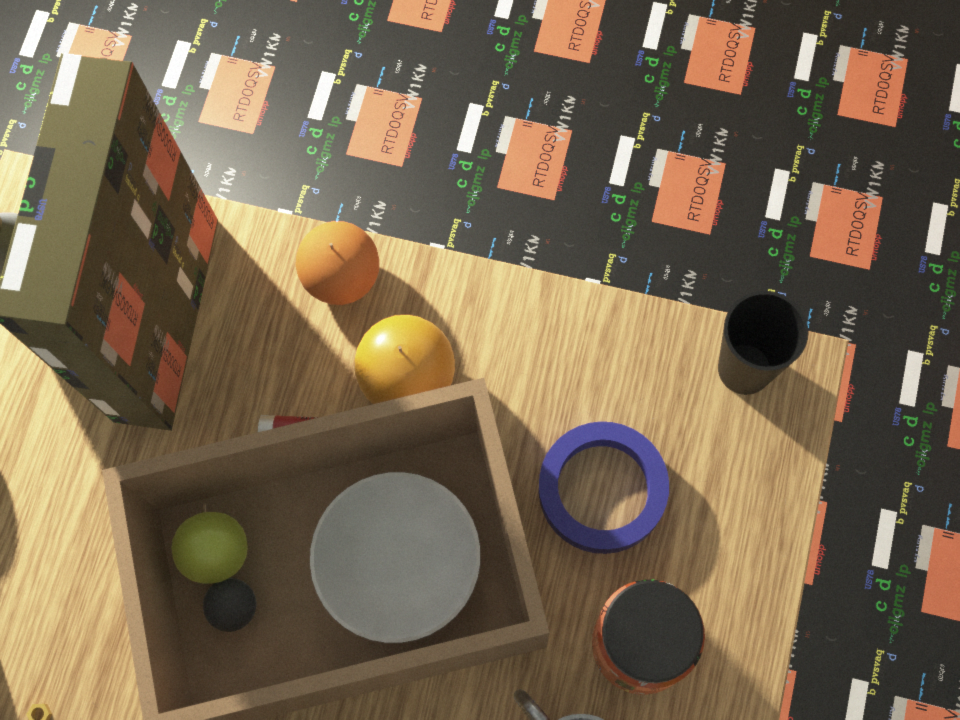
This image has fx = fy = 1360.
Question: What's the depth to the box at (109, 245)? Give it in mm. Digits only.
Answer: 956

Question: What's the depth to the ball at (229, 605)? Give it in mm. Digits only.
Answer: 1077

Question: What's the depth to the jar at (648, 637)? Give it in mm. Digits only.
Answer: 999

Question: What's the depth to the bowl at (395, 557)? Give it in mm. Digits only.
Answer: 1122

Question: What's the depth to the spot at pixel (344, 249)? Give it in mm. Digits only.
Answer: 1141

